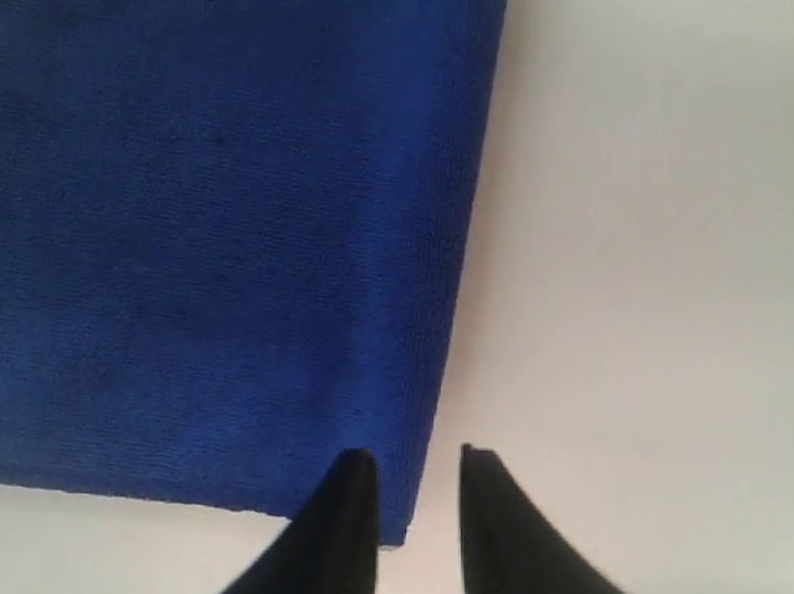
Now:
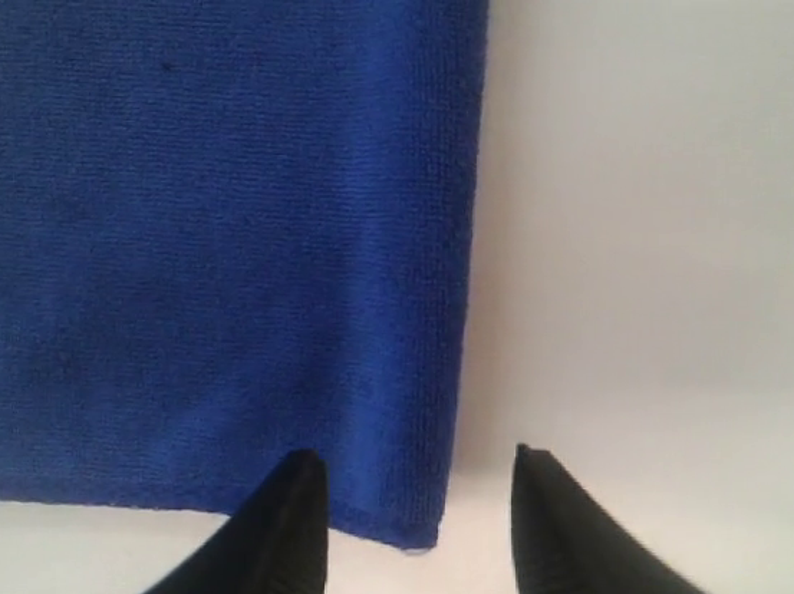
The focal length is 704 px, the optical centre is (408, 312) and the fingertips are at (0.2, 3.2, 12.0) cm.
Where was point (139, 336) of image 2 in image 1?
[170, 356]
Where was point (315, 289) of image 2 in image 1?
[325, 331]
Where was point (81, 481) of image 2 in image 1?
[103, 474]
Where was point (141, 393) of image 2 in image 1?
[166, 404]
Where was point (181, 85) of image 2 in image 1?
[230, 155]
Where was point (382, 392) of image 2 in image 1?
[373, 419]
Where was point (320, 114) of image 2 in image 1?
[344, 192]
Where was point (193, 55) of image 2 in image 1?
[243, 133]
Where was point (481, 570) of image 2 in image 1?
[439, 565]
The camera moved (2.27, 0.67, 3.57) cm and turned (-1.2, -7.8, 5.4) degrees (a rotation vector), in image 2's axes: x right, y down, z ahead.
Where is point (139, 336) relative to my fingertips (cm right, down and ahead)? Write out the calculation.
In image 1: (170, 356)
Lens distortion: small
Without the rotation = (170, 356) rotated by (1.2, 7.8, -5.4) degrees = (277, 357)
Disparity in x = 277 - 139 = 138 px
Pixels from centre = 277 - 408 = -131 px
Depth = (focal length * move right - pixels from centre * move ahead) / disparity = (704 * 2.27 - (-131) * 3.57) / 138 = (1598.08 - (-467.67)) / 138 = 2065.75 / 138 = 15.0 cm
Right of the camera = (x - centre x) * depth / focal length = (139 - 408) * 15.0 / 704 = -5.7 cm
Down from the camera = (y - centre y) * depth / focal length = (336 - 312) * 15.0 / 704 = 0.5 cm
From the fingertips = (right, down, depth) - fingertips = (-5.7, 0.5, 15.0) - (0.2, 3.2, 12.0) = (-5.9, -2.7, 3.0) cm
Between the fingers? no
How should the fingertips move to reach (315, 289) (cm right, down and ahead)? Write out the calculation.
In image 1: (325, 331)
Lens distortion: small
Without the rotation = (325, 331) rotated by (1.2, 7.8, -5.4) degrees = (423, 319)
Disparity in x = 423 - 315 = 108 px
Pixels from centre = 423 - 408 = 15 px
Depth = (focal length * move right - pixels from centre * move ahead) / disparity = (704 * 2.27 - 15 * 3.57) / 108 = (1598.08 - 53.55) / 108 = 1544.53 / 108 = 14.3 cm
Right of the camera = (x - centre x) * depth / focal length = (315 - 408) * 14.3 / 704 = -1.9 cm
Down from the camera = (y - centre y) * depth / focal length = (289 - 312) * 14.3 / 704 = -0.5 cm
From the fingertips = (right, down, depth) - fingertips = (-1.9, -0.5, 14.3) - (0.2, 3.2, 12.0) = (-2.1, -3.7, 2.3) cm
Between the fingers? no
